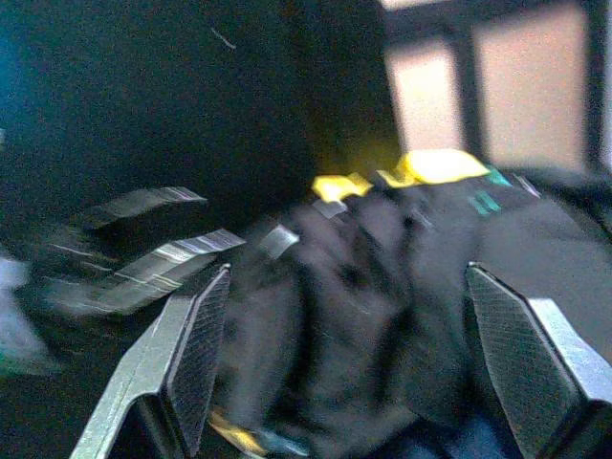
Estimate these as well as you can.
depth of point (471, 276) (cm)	11.4
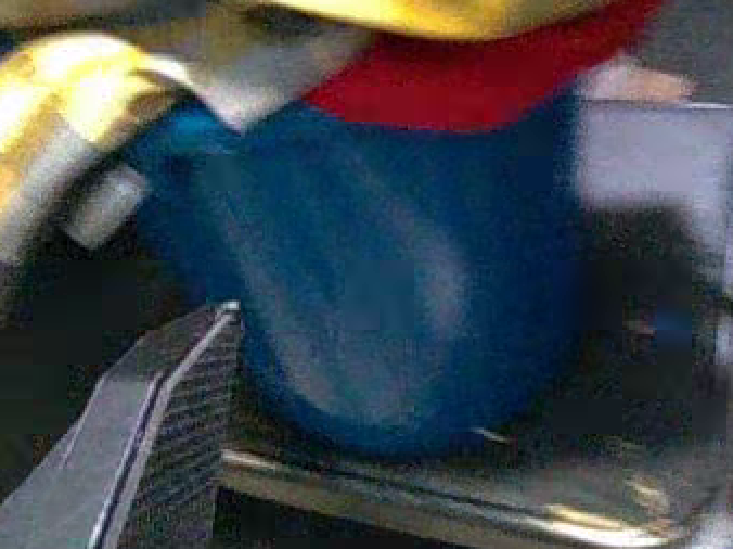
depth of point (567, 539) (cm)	48.5
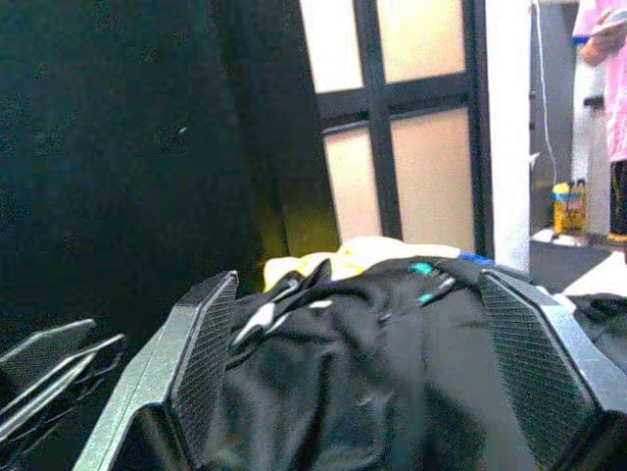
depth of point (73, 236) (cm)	37.2
